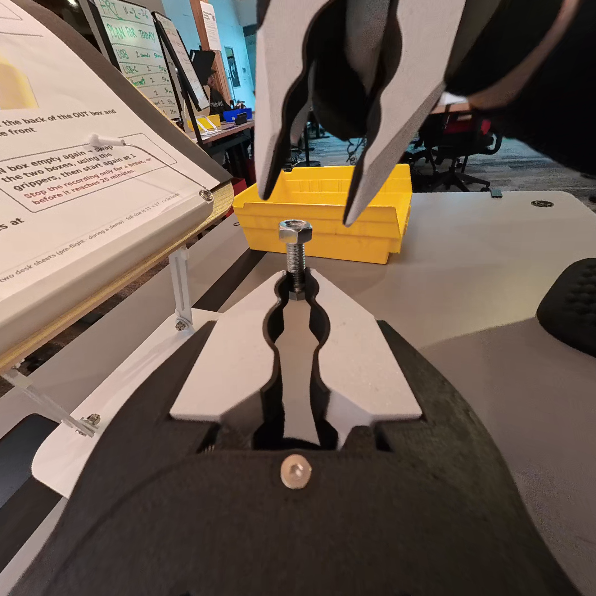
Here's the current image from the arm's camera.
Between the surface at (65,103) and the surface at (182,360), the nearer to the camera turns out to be the surface at (182,360).
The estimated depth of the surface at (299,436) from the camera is 23cm.
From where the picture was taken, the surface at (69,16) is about 488cm away.
